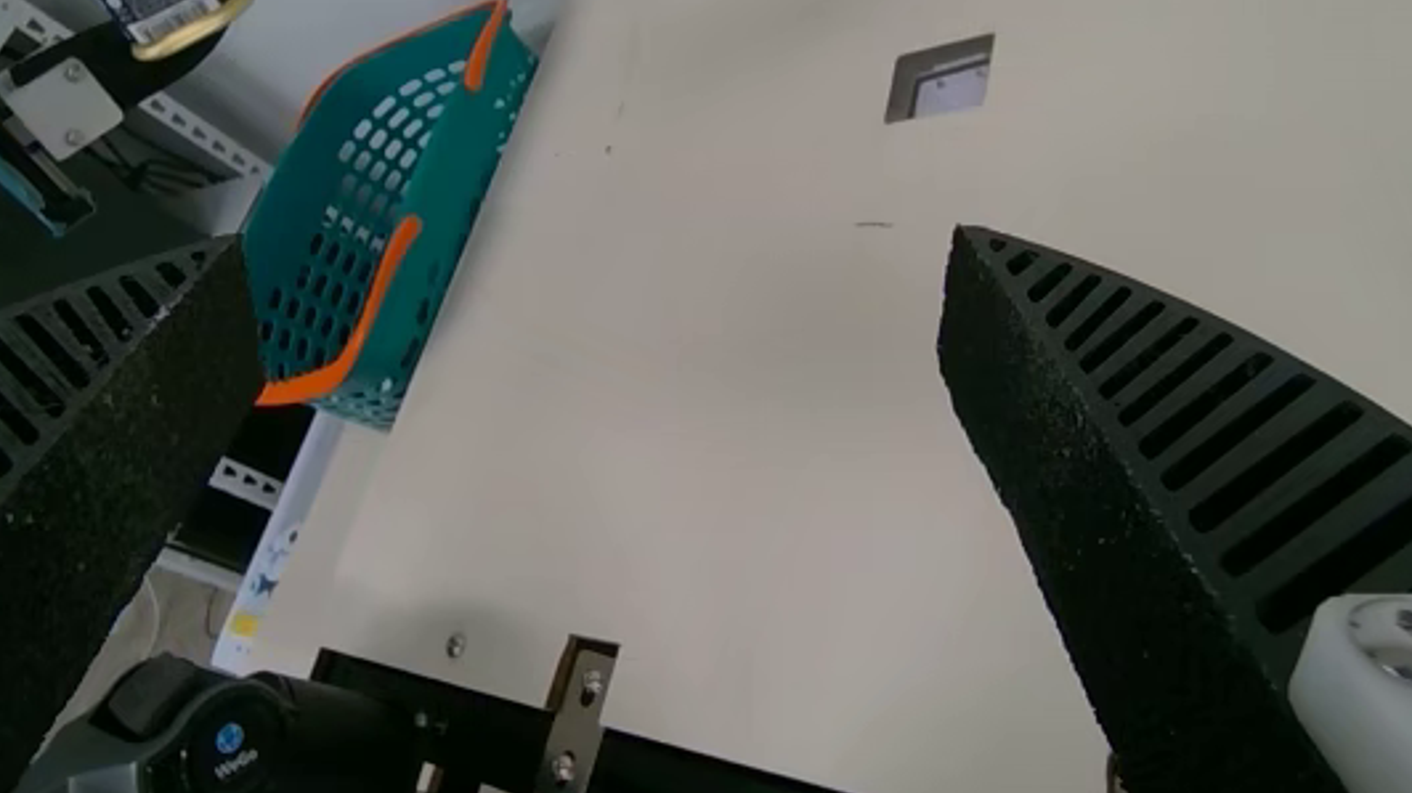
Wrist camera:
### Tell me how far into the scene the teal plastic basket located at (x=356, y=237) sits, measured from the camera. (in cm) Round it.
The teal plastic basket located at (x=356, y=237) sits about 102 centimeters away.

